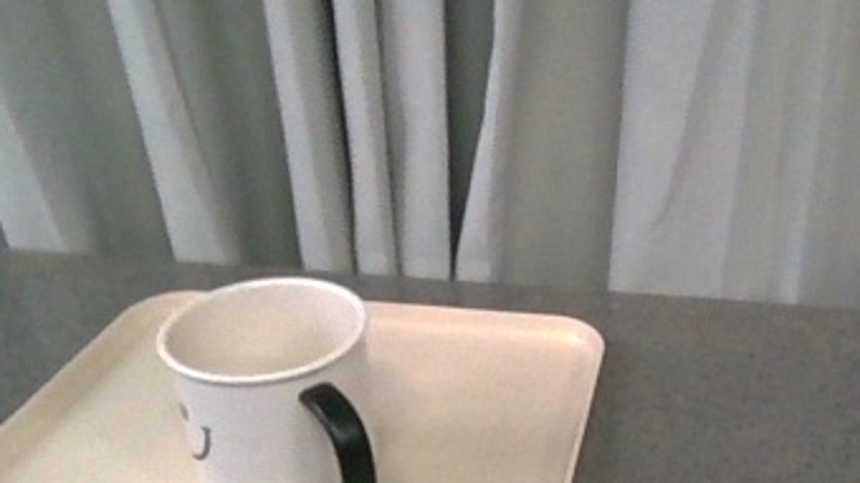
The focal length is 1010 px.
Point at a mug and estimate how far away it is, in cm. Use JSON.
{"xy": [266, 352], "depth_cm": 50.9}
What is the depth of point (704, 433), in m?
0.545
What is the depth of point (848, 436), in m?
0.543
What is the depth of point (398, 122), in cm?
64.6
